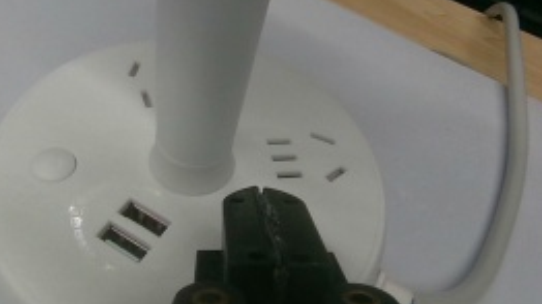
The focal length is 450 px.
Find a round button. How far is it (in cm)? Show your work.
Position in the image: (54, 164)
Endpoints: (32, 164), (75, 164)
Apparent span = 75 − 32 = 43 px
Real span ≈ 1.2 cm
Distance from the camera = focal length × real span ÷ apparent span = 450 × 1.2 ÷ 43 = 12.6 cm
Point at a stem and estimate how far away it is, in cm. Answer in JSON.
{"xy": [207, 58], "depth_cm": 8.8}
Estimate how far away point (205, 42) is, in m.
0.086
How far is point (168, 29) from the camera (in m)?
0.089
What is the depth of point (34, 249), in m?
0.110
